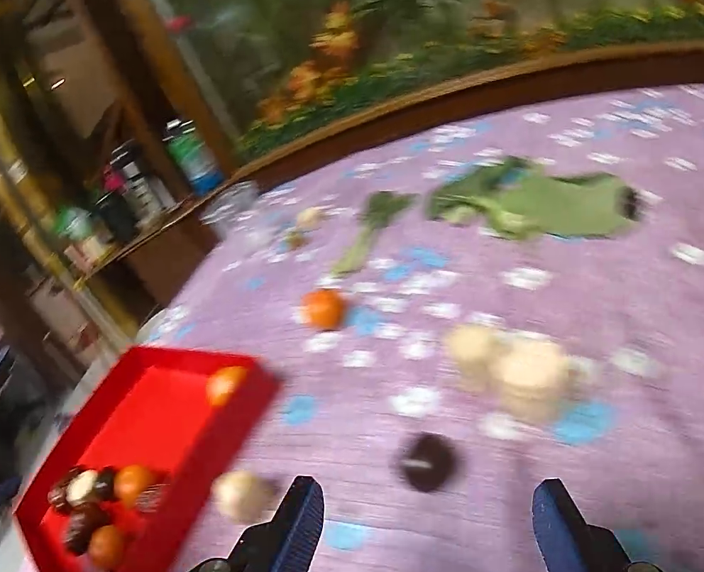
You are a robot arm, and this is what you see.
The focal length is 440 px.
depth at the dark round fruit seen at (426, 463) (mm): 179
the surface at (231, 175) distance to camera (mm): 1568
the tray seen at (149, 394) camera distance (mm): 400
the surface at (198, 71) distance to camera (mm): 1419
